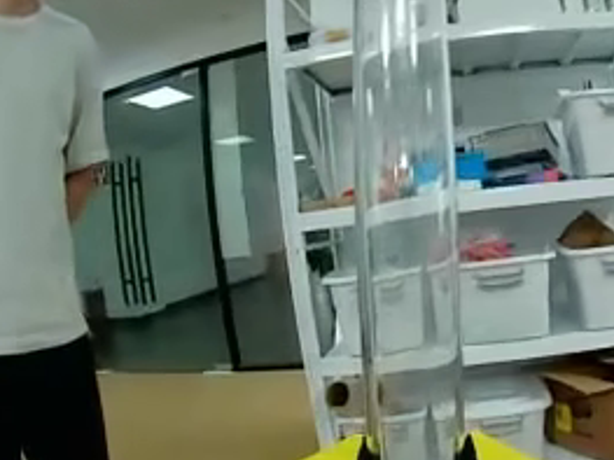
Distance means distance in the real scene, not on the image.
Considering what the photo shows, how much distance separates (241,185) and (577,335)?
2598 mm

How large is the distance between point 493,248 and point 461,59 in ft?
2.249

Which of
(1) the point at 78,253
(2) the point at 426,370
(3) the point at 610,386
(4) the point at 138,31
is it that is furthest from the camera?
(1) the point at 78,253

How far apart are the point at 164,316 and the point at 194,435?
1.479 m

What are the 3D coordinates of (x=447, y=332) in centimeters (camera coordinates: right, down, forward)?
(2.8, 2.1, 9.7)

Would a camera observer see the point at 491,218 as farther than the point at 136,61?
No

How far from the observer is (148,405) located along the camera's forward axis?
9.219ft

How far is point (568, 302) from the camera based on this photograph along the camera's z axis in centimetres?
121.5

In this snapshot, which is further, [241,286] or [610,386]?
[241,286]

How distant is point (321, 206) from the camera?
4.539ft

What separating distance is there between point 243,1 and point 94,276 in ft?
7.867

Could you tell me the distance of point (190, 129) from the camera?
11.464 feet

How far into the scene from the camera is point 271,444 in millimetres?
2080

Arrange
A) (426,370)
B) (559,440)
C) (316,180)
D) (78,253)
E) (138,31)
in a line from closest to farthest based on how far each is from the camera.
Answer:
(426,370) < (559,440) < (316,180) < (138,31) < (78,253)

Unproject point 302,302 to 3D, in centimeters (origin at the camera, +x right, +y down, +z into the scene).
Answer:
(-1.6, 20.0, 137.6)

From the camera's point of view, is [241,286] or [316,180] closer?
[316,180]

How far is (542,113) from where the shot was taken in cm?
157.6

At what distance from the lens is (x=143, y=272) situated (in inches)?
144.81

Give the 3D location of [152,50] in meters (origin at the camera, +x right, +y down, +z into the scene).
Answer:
(-1.240, -1.355, 3.502)

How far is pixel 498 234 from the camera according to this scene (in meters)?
1.559

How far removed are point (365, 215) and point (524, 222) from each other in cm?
159.8

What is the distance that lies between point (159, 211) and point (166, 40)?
126.6 centimetres

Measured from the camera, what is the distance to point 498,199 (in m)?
1.201
